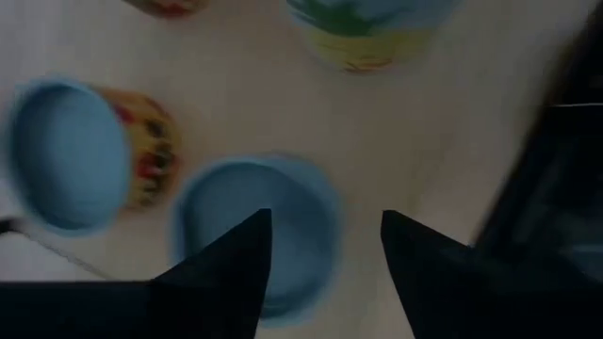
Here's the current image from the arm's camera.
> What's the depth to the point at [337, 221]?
17.7cm
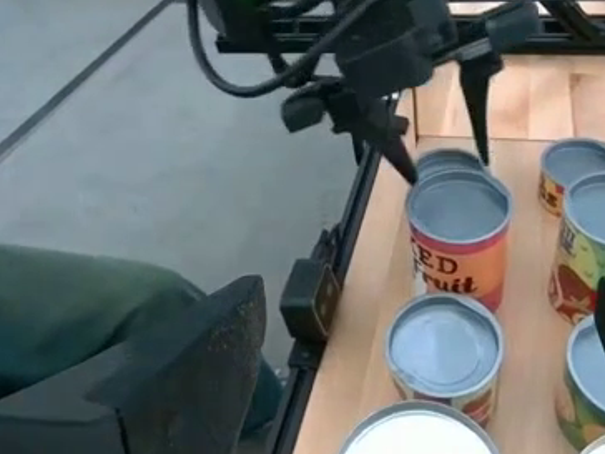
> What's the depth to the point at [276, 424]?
37.6cm
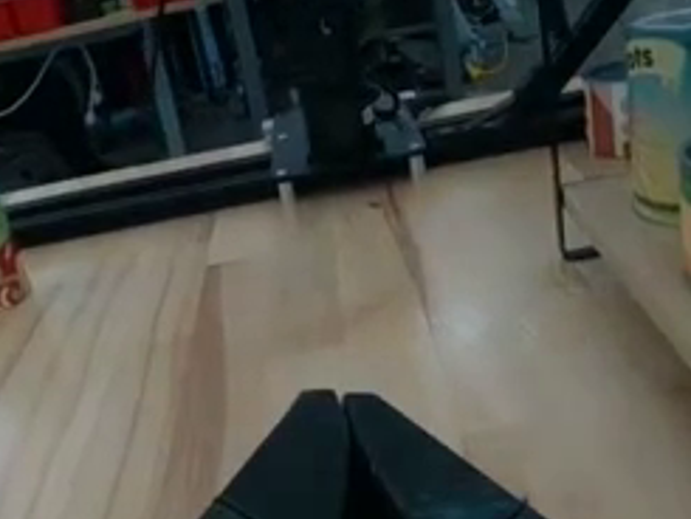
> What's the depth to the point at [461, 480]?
8.0cm
